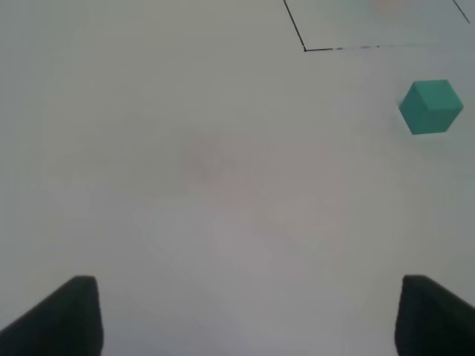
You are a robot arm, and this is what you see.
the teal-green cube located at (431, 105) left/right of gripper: right
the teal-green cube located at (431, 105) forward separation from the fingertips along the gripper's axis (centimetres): 34.4
